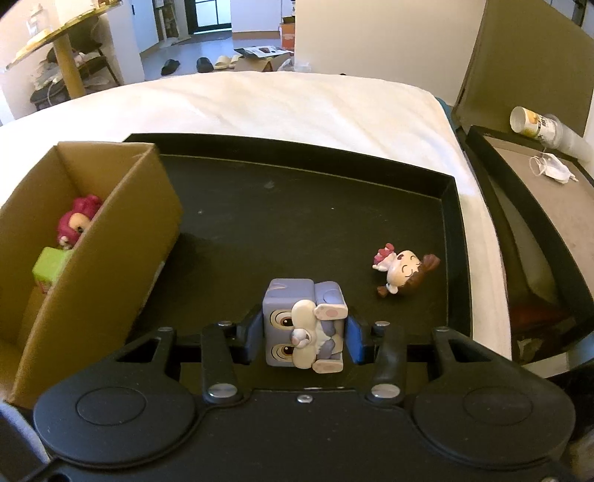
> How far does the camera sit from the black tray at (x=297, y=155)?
Around 27.1 centimetres.
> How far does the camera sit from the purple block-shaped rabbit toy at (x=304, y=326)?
Around 11.9 centimetres.
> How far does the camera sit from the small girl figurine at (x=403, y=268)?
Around 18.7 centimetres.
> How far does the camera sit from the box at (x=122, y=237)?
Around 14.5 centimetres.
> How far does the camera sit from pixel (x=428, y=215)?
Around 25.3 centimetres.
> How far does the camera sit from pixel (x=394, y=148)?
Around 30.4 centimetres.
